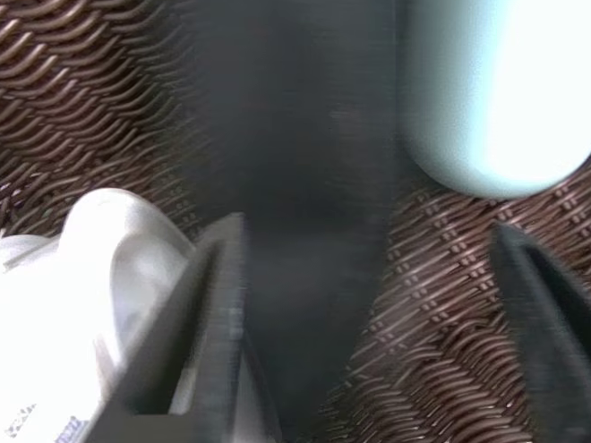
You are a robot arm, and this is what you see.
<question>Which one is farther, camera-wise: the surface at <29, 119> or the white bottle at <21, 352>?</question>
<answer>surface at <29, 119></answer>
<question>What's the depth to the surface at <511, 442> (inches)? Digits only.</question>
<answer>6.0</answer>
<question>Distance of the surface at <492, 396> from the lens (inches)? Digits only.</question>
<answer>6.9</answer>
<question>From where this photo was taken, how far away is the surface at <11, 269> (inches)? Digits only.</question>
<answer>5.8</answer>
<question>Can you measure the white bottle at <21, 352> to the surface at <511, 442> (inches)? Digits only.</question>
<answer>4.9</answer>
<question>Find the depth of the surface at <390, 275>. [inches] Digits only.</question>
<answer>8.8</answer>
<question>What is the depth value of the surface at <12, 441> (inches)? Digits only.</question>
<answer>4.7</answer>
